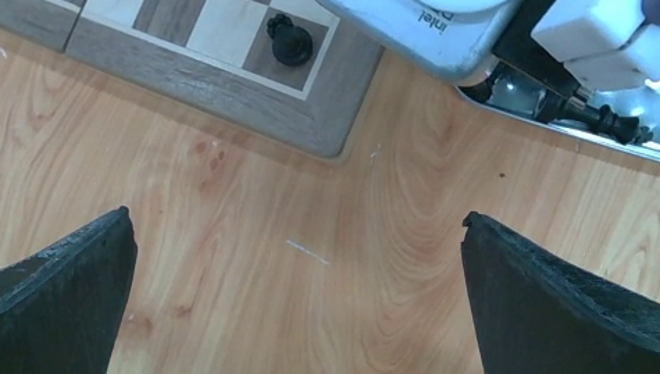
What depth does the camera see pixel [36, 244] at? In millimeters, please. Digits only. 301
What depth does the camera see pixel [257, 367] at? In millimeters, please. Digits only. 276
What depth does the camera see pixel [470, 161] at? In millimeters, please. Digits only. 269
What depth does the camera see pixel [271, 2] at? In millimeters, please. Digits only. 265
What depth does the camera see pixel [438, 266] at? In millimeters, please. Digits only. 267
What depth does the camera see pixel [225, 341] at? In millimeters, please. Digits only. 280
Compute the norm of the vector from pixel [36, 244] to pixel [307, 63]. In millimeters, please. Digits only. 167
